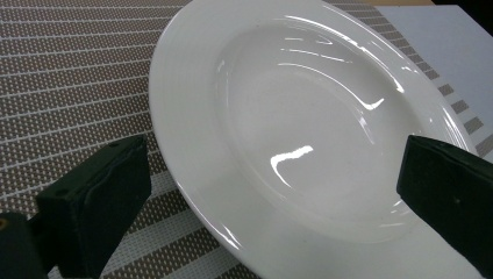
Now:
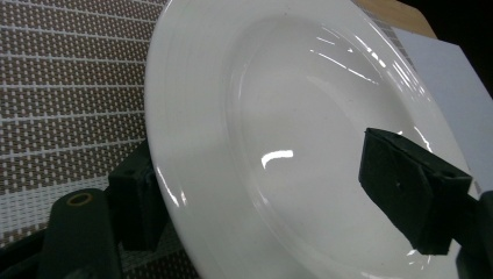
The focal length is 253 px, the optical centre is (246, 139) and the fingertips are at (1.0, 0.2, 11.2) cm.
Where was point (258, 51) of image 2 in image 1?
[238, 59]
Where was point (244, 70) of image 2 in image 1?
[227, 78]
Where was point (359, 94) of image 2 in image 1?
[343, 76]
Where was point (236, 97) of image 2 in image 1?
[225, 105]
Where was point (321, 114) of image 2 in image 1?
[309, 101]
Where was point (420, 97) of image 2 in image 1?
[405, 70]
